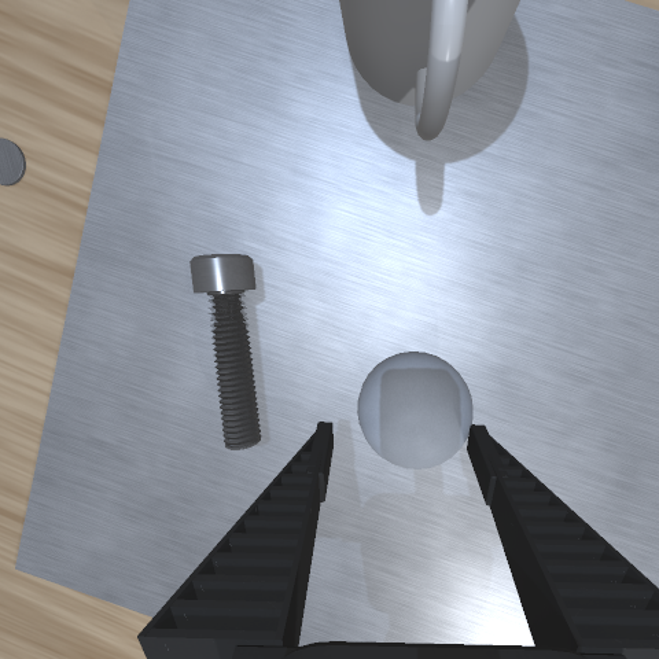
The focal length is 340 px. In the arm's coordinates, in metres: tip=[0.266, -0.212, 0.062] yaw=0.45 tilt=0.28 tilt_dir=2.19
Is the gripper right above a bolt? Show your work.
Bolt: pixel (231, 342)
Where the gripper would land: (398, 406)
Error right in the picture ≈ -0.089 m
Error up in the picture ≈ 0.039 m
Picture right, in the arm's axes = (cos(yaw), sin(yaw)) = (cos(0.45), sin(0.45)) = (0.900, 0.435)
Picture up, in the arm's axes = (-sin(yaw), cos(yaw)) = (-0.435, 0.900)
Move = error right × picture right + error up × picture up = -0.089 × (0.900, 0.435) + 0.039 × (-0.435, 0.900) = (-0.097, -0.004) m
New position = tip + move = (0.266, -0.212) + (-0.097, -0.004) = (0.169, -0.216) m
Distance to move = √((-0.097)² + (-0.004)²) = 0.097 m
Lined up (within 0.02 m)? 0.097 ≥ 0.02, so no
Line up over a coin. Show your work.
Coin: pixel (3, 161)
Where the gripper would land: (398, 406)
Error right in the picture ≈ -0.230 m
Error up in the picture ≈ 0.137 m
Picture right, in the arm's axes = (cos(yaw), sin(yaw)) = (cos(0.45), sin(0.45)) = (0.900, 0.435)
Picture up, in the arm's axes = (-sin(yaw), cos(yaw)) = (-0.435, 0.900)
Move = error right × picture right + error up × picture up = -0.230 × (0.900, 0.435) + 0.137 × (-0.435, 0.900) = (-0.267, 0.023) m
New position = tip + move = (0.266, -0.212) + (-0.267, 0.023) = (-0.001, -0.189) m
Distance to move = √((-0.267)² + 0.023²) = 0.268 m
Lined up before the move (within 0.02 m)? 0.268 ≥ 0.02, so no
